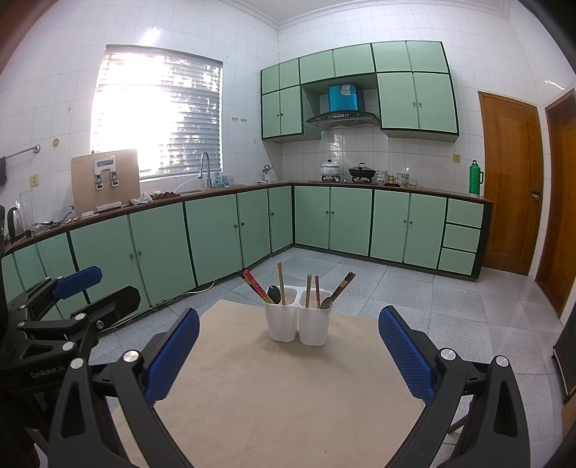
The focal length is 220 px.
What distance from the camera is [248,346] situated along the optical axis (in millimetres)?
476

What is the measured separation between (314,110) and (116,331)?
9.952 feet

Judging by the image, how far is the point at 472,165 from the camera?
1510 millimetres

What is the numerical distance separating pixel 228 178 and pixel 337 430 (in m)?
2.411

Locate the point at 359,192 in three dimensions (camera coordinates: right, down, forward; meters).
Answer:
(0.697, -0.412, 2.100)

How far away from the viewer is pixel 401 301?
1453 millimetres

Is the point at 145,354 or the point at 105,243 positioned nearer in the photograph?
the point at 145,354

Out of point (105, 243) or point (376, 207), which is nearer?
point (105, 243)

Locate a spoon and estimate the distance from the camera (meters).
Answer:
(274, 294), 0.495 meters

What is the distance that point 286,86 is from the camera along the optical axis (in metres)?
2.335

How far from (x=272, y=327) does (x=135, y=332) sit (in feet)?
3.991

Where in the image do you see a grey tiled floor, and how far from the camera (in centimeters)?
(434, 298), 141.8 centimeters

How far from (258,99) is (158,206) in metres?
2.081

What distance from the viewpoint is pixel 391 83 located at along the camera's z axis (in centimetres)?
166.3

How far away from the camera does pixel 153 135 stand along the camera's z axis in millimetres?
1616

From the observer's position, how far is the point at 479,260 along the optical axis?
1483mm

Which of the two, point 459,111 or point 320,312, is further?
point 459,111

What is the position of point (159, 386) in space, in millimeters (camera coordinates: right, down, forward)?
(-55, 64, 66)

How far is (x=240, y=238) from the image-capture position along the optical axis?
194.2 centimetres
